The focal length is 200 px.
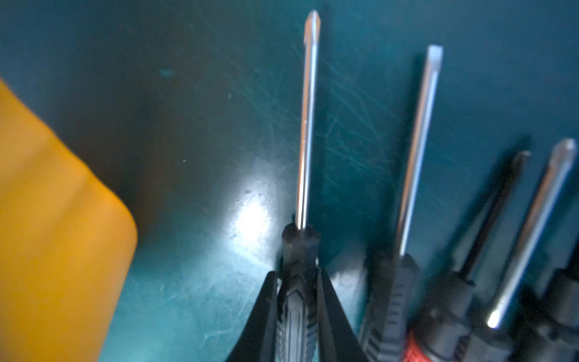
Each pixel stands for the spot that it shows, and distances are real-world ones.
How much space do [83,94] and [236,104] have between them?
7.0cm

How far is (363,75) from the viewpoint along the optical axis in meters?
0.07

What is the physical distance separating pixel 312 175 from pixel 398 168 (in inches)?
1.32

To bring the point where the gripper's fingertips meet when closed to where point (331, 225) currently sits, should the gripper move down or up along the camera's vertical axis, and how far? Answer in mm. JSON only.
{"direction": "up", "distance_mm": 30}

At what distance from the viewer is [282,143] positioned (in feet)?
0.27

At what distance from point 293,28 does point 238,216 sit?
0.07 meters

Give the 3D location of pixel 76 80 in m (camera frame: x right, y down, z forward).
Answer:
(-0.091, -0.038, 0.087)

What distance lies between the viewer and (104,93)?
0.286 ft

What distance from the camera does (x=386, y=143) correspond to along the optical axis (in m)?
0.08

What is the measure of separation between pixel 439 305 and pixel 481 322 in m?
0.02

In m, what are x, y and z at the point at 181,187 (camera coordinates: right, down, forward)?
(-0.049, 0.005, 0.095)

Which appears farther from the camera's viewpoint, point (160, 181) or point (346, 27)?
point (160, 181)

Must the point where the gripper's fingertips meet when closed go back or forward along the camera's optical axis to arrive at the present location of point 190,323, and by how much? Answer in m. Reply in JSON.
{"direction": "forward", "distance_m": 0.022}

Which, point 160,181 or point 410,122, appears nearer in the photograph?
point 410,122

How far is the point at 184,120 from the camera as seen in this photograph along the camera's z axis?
0.09 metres

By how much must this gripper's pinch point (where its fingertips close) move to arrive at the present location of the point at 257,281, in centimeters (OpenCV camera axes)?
(-1.6, -0.1, 0.8)

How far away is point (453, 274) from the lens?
8.4 centimetres

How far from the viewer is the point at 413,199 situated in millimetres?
78

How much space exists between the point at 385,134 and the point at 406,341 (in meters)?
0.09

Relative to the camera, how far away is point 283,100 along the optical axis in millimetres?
79

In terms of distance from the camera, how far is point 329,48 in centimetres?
7.2

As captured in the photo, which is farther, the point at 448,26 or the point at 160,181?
the point at 160,181

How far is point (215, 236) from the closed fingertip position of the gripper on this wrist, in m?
0.04

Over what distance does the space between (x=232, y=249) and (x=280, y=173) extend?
44mm

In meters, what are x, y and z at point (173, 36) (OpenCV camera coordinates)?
(-0.044, -0.050, 0.078)
